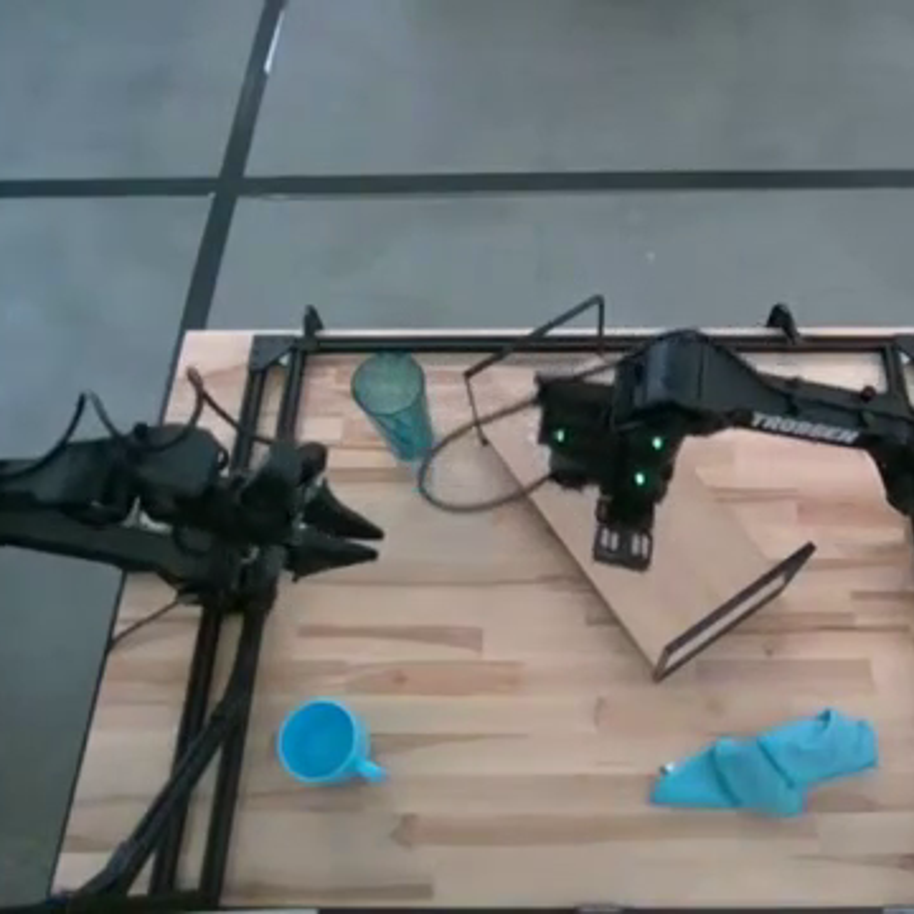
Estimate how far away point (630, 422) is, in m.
0.660
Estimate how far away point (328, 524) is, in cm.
78.8
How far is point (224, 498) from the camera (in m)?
0.720
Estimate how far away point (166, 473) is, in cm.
64.1
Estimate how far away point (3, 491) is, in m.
0.713
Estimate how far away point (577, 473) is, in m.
0.747
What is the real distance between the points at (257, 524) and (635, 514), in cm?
35.0
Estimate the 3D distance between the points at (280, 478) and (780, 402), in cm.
42.8
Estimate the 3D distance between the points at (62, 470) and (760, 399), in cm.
60.4
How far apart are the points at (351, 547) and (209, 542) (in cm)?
26.2
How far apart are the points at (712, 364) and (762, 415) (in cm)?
5.9
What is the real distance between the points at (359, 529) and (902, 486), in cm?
50.4
